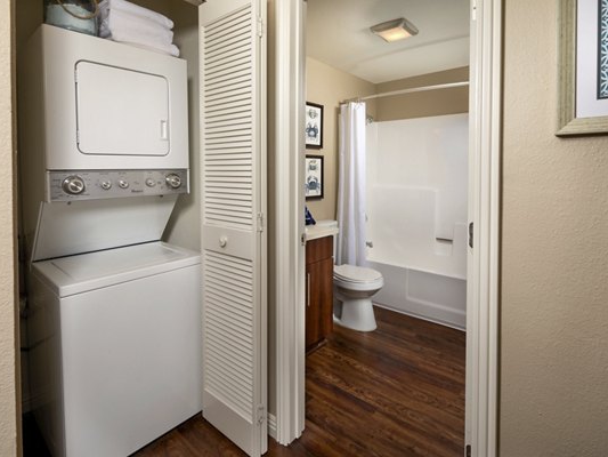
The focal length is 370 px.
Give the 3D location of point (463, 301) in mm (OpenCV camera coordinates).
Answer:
(1369, 620, 3130)

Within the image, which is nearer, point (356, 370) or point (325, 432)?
point (325, 432)

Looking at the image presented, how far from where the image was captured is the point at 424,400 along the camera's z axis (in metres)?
2.14

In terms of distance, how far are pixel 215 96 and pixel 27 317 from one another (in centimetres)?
143

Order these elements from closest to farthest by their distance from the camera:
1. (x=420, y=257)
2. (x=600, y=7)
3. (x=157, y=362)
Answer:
(x=600, y=7) → (x=157, y=362) → (x=420, y=257)

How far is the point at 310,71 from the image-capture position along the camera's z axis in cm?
336

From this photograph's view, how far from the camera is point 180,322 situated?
1876mm

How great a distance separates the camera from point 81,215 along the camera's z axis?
5.73 feet

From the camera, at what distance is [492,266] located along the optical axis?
3.63ft

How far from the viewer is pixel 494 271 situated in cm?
110

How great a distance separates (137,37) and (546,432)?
2.16 meters

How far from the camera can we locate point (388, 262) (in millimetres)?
3946

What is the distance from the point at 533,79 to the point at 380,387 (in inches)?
74.4

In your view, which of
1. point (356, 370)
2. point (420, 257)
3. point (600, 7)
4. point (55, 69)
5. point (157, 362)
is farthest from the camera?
point (420, 257)

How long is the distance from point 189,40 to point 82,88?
0.74 metres

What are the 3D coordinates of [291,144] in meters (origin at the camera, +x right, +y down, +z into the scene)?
(-0.06, -0.38, 1.67)

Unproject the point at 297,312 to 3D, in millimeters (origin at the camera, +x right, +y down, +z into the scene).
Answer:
(-31, 398, 1756)

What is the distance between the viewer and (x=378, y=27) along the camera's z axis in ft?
8.58

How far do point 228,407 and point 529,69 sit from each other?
6.00 feet

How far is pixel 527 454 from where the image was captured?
1088mm

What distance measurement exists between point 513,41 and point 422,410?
1.85 meters

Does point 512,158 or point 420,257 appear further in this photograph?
point 420,257

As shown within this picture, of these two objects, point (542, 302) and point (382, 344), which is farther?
point (382, 344)
